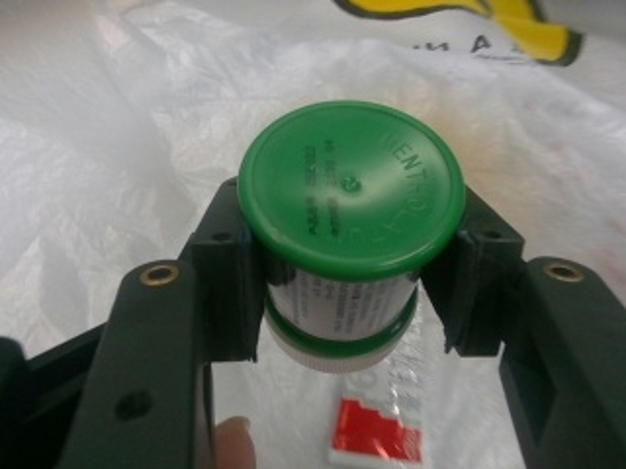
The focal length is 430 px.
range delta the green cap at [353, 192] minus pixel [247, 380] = -0.083 m.
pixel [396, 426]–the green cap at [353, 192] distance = 0.102 m.
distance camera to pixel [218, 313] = 0.074 m.
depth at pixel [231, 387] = 0.151 m.
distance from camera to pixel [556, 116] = 0.251 m.
